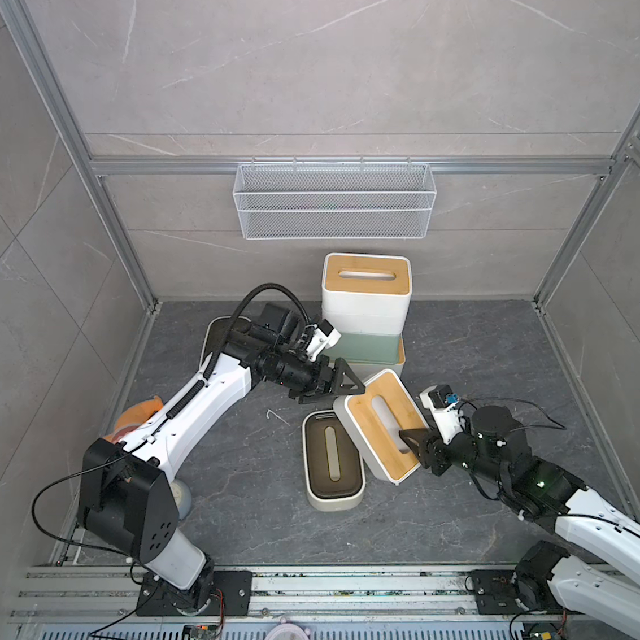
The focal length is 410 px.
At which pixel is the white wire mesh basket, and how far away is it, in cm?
(291, 211), 100.8 cm
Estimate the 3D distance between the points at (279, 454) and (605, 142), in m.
1.01
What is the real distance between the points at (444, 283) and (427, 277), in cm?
8.6
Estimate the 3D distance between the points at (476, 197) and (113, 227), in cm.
91.1
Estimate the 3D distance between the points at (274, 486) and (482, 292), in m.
0.84
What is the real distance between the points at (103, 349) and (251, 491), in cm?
49.6
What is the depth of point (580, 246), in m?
1.10
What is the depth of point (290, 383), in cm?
68.6
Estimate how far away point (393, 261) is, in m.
0.88
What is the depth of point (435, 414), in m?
0.68
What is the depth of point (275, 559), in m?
0.79
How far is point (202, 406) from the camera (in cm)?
50.7
